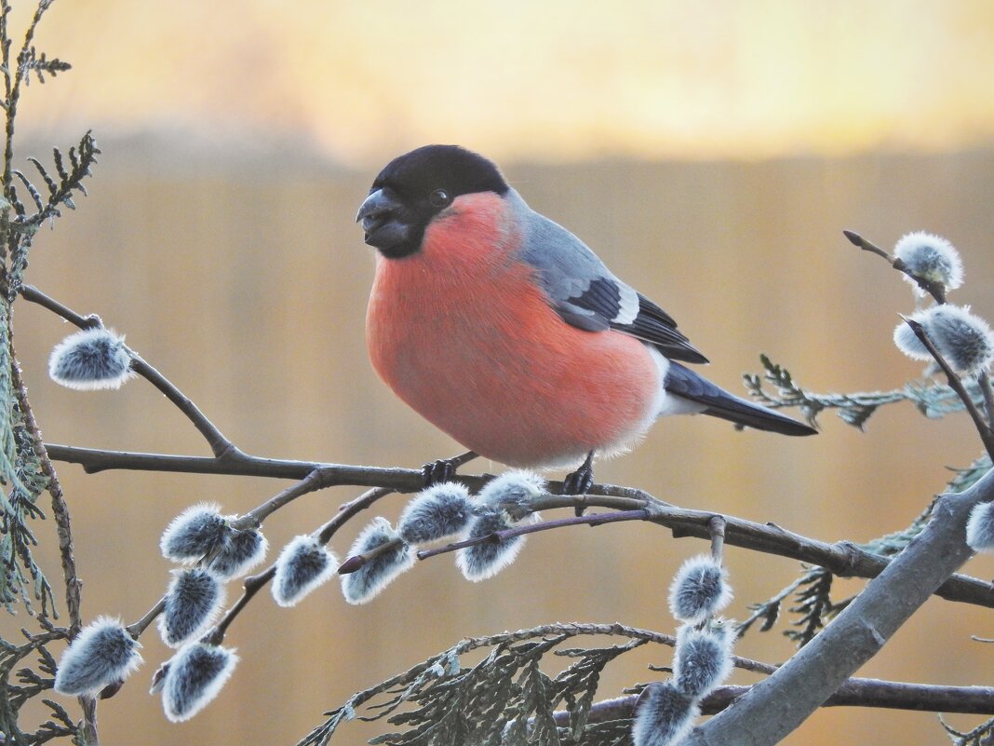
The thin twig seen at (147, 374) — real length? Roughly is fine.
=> Best guess, 7 centimetres.
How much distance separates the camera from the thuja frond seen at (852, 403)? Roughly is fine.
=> That's 48 centimetres.
